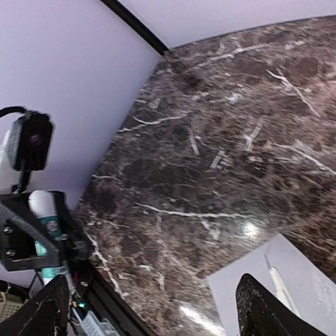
Question: The tube at [43, 219], relative to the gripper: left side or right side?
Answer: left

Question: Question for the scene: gripper goes 2in ahead in its facing direction — is the tube at [43, 219] still beyond it? Reply YES or NO.
Answer: YES

